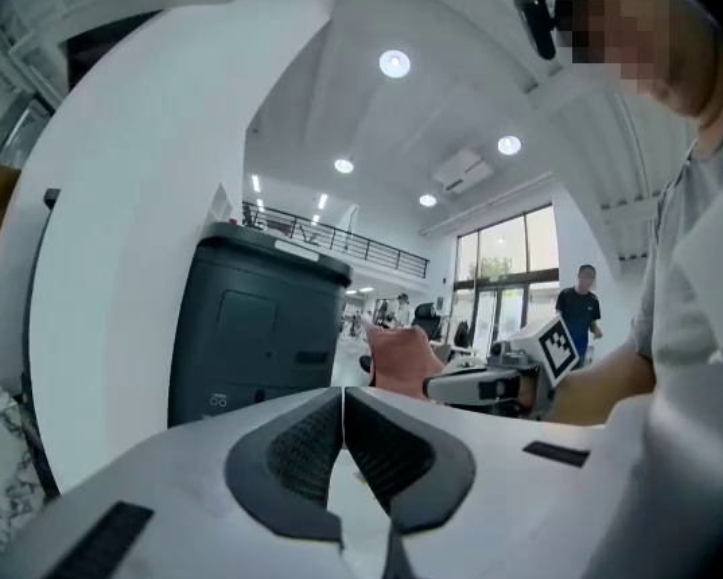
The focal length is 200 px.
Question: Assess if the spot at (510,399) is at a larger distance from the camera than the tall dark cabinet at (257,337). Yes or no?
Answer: No

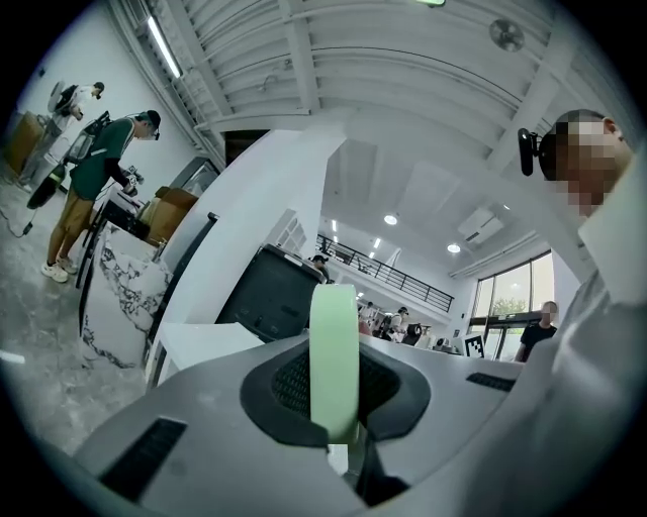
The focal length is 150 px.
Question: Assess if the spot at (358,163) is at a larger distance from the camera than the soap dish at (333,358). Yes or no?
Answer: Yes

